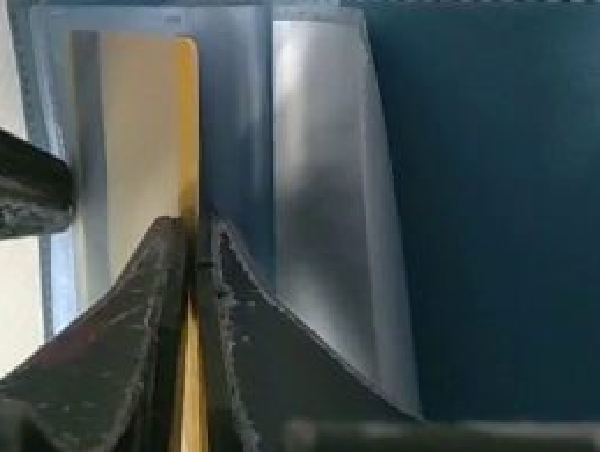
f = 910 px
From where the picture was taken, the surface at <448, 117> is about 12 centimetres away.
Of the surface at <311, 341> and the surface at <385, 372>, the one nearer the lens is the surface at <311, 341>.
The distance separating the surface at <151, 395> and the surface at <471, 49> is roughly 6 centimetres.
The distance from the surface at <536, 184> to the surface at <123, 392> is 6 centimetres.
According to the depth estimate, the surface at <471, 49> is 12 centimetres from the camera.
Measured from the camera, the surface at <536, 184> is 12 centimetres away.
